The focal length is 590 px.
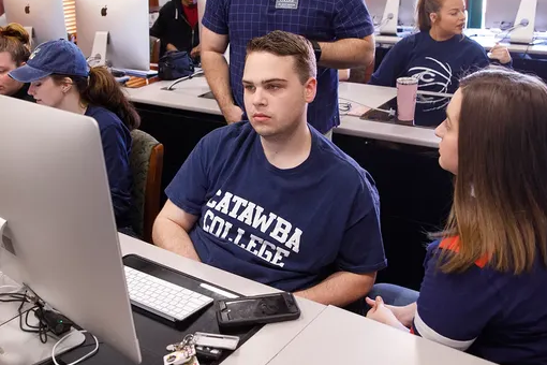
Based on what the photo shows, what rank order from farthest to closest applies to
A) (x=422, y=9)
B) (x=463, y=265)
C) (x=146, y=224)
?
(x=422, y=9) > (x=146, y=224) > (x=463, y=265)

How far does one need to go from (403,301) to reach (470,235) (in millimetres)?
605

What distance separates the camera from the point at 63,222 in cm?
89

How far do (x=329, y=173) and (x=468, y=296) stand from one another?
0.51m

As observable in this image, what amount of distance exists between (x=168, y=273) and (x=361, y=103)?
5.50ft

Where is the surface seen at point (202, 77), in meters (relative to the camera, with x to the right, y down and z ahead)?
(-0.43, -0.63, 3.54)

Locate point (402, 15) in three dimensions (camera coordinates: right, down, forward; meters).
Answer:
(0.92, -1.20, 4.35)

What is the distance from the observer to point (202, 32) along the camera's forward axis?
256 cm

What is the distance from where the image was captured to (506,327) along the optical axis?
111 cm

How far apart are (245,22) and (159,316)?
149cm

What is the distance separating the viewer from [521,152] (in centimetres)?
108

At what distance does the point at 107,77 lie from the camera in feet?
6.69

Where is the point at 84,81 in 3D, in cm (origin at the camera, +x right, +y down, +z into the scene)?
(-65, -35, 198)

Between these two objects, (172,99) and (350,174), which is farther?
(172,99)

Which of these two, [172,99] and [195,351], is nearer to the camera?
[195,351]

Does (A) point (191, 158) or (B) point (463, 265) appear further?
(A) point (191, 158)

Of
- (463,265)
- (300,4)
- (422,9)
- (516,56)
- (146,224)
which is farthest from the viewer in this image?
(516,56)

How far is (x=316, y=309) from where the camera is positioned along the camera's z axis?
1.25 m

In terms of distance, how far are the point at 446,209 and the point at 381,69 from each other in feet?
3.25

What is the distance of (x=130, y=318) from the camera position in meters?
0.90

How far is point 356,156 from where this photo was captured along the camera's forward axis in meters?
2.53

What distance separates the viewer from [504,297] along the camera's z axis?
1.07 metres

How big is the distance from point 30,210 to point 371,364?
25.6 inches
